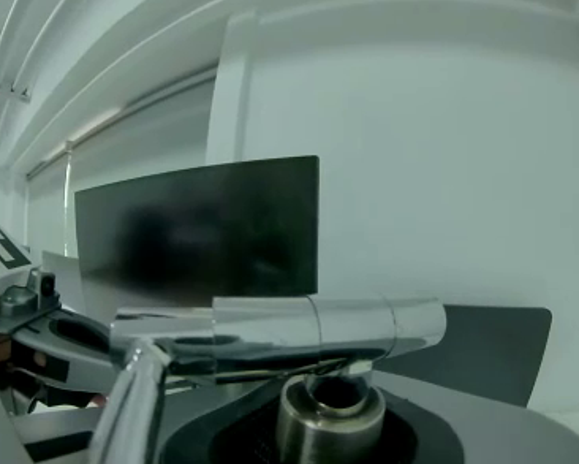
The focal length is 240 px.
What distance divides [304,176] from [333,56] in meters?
0.41

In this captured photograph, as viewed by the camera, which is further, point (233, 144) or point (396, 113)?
point (233, 144)

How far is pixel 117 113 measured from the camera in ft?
3.70

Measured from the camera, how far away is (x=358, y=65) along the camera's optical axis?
1.500 feet

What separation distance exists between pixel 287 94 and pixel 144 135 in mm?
853

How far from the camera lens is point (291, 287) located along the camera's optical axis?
0.965ft

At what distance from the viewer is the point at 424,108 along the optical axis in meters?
0.40

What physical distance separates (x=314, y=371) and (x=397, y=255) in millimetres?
399

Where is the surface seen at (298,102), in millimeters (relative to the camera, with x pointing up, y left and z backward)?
(298, -15, -515)

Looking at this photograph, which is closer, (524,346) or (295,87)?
(524,346)

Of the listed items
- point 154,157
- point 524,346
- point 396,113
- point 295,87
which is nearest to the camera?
point 524,346

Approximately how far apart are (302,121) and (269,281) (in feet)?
1.23

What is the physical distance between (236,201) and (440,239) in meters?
0.36

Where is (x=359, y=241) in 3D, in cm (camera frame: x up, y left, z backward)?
(-1.8, -13.8, -45.5)

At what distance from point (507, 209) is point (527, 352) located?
0.874 ft

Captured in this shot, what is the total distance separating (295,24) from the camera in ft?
1.72

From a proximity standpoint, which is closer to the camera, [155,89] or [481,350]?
[481,350]

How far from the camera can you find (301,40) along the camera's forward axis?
51.5 centimetres

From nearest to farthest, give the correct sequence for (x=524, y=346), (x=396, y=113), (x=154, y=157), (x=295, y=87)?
(x=524, y=346), (x=396, y=113), (x=295, y=87), (x=154, y=157)

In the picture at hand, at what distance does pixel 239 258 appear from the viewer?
0.32 meters

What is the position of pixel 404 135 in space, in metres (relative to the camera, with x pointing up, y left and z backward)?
(0.192, -0.220, -0.419)

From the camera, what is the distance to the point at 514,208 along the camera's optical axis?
0.33 m

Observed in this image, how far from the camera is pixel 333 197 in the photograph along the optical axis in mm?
479
